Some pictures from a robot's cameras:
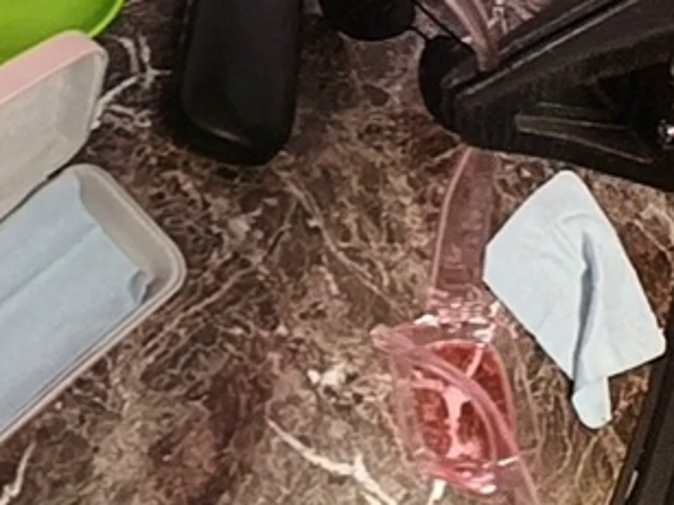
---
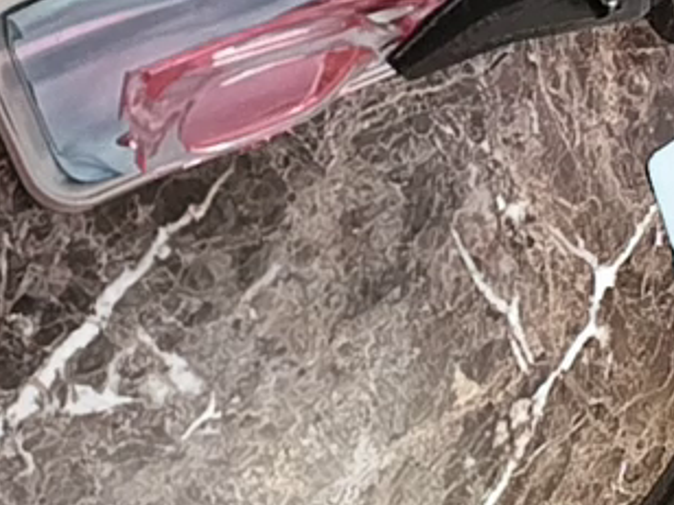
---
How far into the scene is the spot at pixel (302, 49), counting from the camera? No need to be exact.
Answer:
191 millimeters
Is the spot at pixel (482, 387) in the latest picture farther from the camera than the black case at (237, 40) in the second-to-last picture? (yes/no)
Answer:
no
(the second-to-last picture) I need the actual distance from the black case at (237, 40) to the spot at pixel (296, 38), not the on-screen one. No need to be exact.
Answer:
39 millimeters
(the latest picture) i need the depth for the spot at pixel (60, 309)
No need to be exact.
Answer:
209 millimeters
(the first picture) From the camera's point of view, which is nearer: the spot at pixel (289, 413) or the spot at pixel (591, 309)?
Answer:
the spot at pixel (289, 413)
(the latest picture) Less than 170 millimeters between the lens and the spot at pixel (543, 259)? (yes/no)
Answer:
no
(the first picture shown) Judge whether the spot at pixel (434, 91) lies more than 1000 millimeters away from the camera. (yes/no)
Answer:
no
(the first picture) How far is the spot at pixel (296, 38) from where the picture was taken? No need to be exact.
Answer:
374 millimeters
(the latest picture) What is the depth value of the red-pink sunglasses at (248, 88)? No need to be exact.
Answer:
187 millimeters
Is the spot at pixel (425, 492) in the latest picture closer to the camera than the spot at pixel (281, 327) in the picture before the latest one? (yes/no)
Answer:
yes
